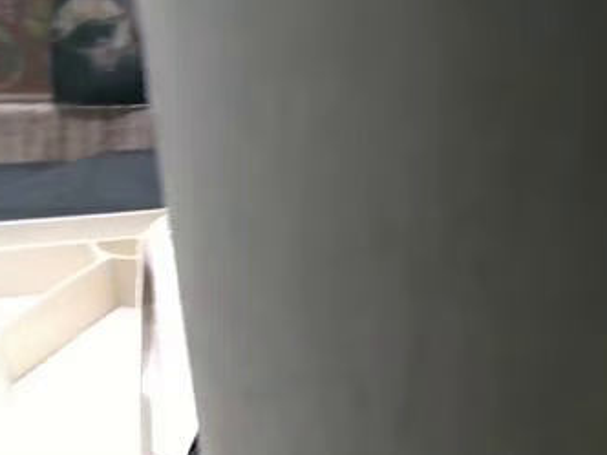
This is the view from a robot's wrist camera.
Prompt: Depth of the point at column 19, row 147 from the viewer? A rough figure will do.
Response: Its depth is about 111cm.

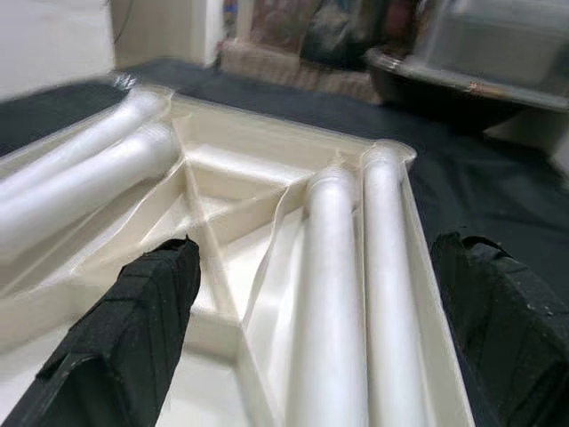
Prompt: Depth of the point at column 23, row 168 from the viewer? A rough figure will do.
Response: Its depth is about 22cm.

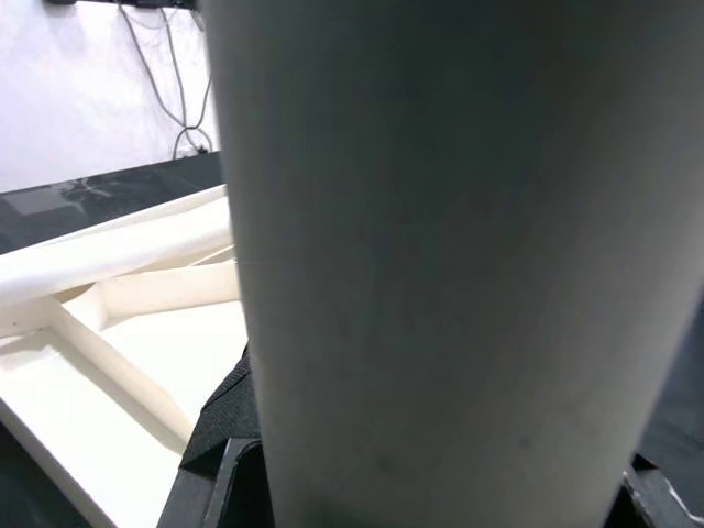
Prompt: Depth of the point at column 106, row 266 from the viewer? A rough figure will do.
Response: Its depth is about 31cm.

